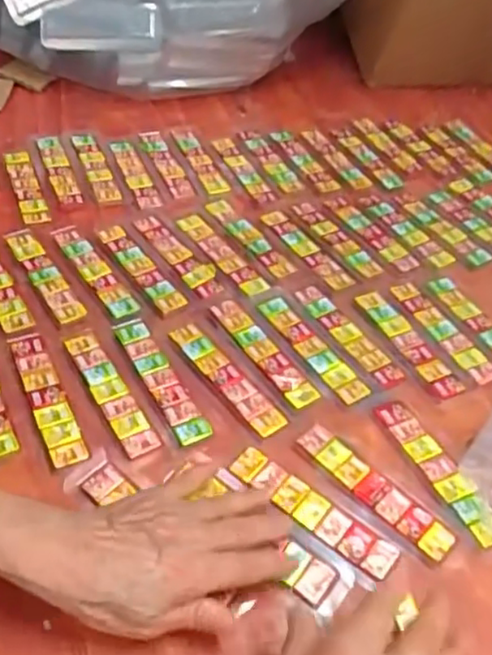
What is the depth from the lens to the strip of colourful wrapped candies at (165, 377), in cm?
48.7
